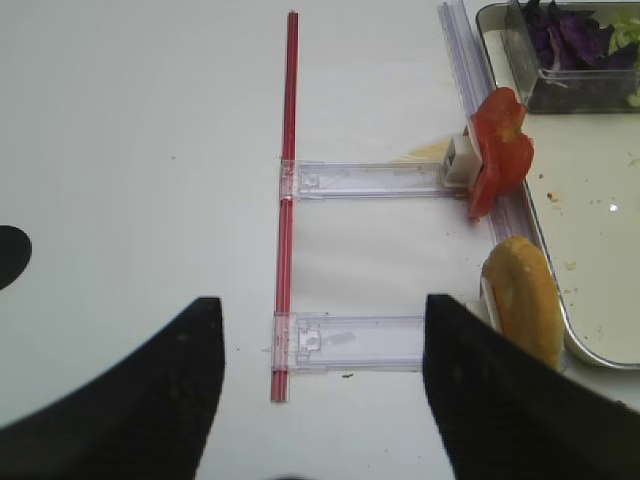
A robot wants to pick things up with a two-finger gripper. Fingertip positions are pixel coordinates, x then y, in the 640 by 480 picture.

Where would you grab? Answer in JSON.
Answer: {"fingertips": [[435, 173], [535, 143]]}

